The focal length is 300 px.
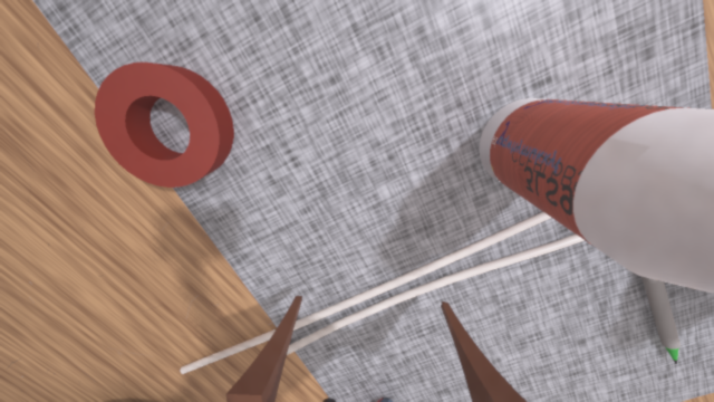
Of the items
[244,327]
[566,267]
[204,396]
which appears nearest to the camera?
[566,267]

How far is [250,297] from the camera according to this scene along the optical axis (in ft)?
0.69

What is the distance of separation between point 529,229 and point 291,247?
0.15 m

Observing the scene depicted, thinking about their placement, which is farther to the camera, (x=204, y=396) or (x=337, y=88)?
(x=204, y=396)

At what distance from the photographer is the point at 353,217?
0.19 meters

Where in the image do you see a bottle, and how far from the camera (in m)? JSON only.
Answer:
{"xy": [616, 179], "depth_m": 0.079}

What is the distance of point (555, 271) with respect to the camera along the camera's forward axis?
0.651ft

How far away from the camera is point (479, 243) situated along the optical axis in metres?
0.19

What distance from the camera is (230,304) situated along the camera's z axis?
21.3 cm

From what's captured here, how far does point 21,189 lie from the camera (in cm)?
18.4

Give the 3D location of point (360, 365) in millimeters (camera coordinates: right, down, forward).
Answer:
(3, 127, 231)

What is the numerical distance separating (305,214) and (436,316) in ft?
0.39

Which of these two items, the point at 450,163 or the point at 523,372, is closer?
the point at 450,163

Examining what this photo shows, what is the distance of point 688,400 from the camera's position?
239mm

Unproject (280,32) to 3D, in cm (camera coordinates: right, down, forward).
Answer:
(-3.9, -8.5, 15.1)

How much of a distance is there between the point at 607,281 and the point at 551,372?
0.09 meters

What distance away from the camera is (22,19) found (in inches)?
5.96

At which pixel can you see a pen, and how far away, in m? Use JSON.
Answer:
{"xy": [663, 315], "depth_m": 0.198}

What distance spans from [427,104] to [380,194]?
2.26 inches
